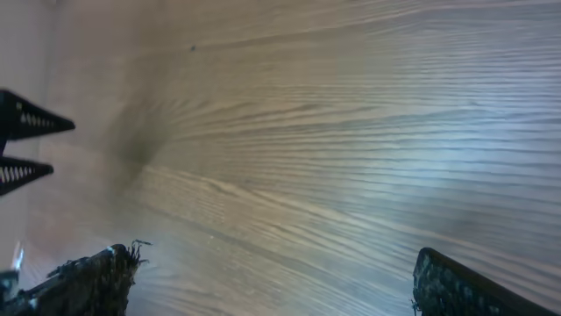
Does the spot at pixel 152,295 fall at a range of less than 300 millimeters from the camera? No.
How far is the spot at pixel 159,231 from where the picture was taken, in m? It's roughly 0.490 meters from the lens.
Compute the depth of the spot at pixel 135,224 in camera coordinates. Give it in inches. Looks like 20.9 inches.
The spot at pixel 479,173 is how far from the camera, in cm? Somewhere near 25.9 centimeters.
